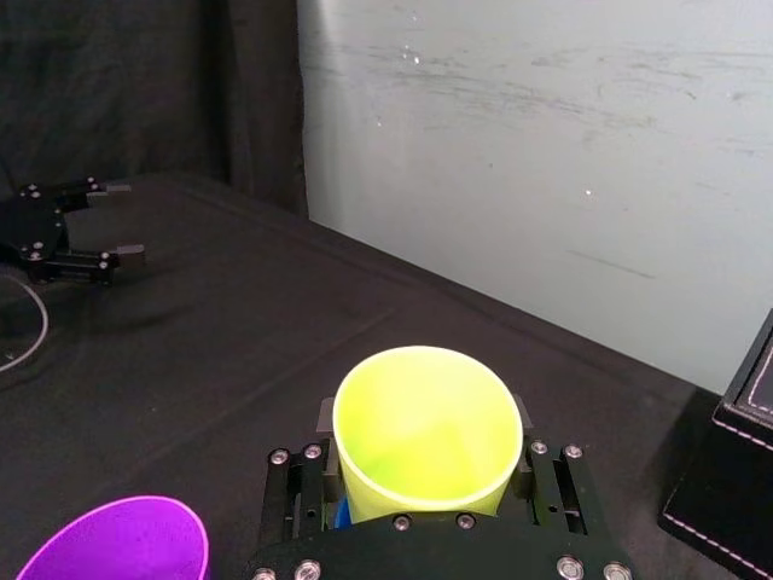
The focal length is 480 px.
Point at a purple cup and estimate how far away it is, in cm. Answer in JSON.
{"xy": [146, 537], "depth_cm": 19.6}
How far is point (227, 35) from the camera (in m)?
0.793
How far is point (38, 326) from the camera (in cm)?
42.2
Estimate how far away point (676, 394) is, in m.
0.362
